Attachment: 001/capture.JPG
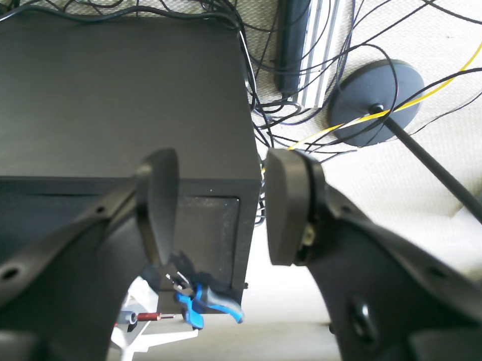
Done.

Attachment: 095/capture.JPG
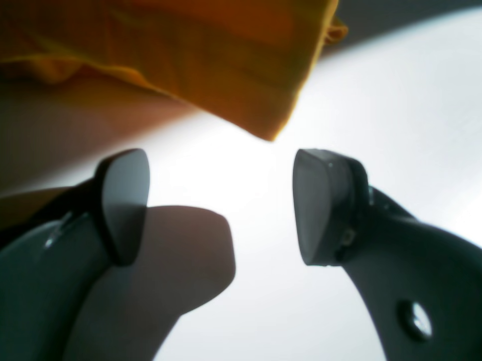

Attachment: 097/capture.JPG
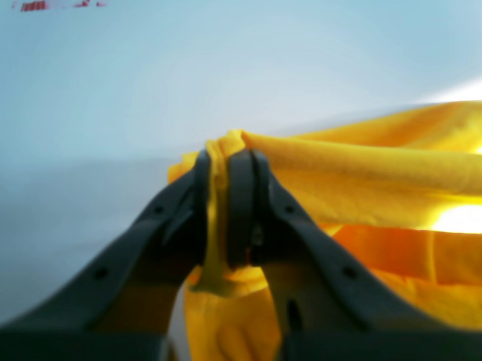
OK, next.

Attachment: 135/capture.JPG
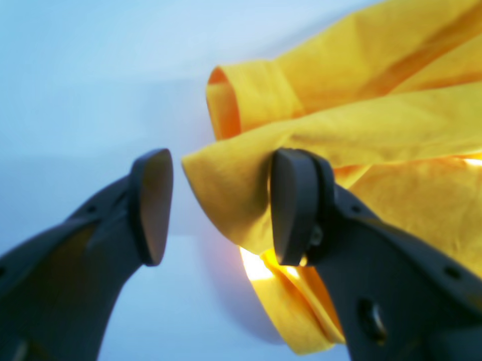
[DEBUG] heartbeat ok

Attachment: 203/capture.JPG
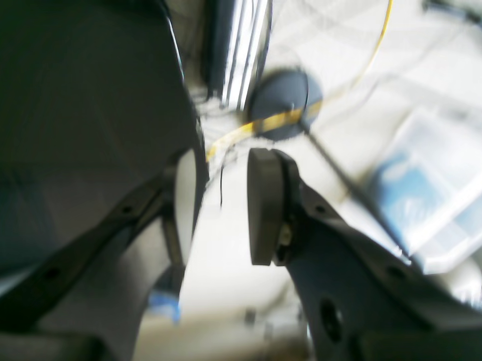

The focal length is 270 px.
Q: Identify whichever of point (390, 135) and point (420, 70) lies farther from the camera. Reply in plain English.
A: It would be point (390, 135).
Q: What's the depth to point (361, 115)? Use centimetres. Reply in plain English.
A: 86.9 cm from the camera.
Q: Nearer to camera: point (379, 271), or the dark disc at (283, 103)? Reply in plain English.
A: It's point (379, 271).
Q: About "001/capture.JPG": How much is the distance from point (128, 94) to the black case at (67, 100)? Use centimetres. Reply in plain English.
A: I'd say 5.6 cm.
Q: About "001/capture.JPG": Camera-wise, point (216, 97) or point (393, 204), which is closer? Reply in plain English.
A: Point (216, 97), by the look of it.
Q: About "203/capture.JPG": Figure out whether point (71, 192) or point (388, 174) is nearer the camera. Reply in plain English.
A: Going with point (71, 192).
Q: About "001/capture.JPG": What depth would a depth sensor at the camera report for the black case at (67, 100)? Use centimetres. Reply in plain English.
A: It's roughly 25.5 cm from the lens.
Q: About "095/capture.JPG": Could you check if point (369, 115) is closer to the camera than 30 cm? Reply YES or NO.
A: YES
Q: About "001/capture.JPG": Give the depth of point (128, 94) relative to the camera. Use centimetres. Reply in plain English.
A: Estimated at 26.9 cm.
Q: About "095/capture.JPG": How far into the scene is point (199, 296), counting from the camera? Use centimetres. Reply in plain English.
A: Estimated at 10.8 cm.
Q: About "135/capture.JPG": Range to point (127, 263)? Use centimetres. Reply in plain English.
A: 8.6 cm, roughly.
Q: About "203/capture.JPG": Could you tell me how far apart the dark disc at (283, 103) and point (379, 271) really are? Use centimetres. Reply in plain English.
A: The distance is about 70.3 cm.
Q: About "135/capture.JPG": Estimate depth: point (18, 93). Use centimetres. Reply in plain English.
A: 17.3 cm from the camera.
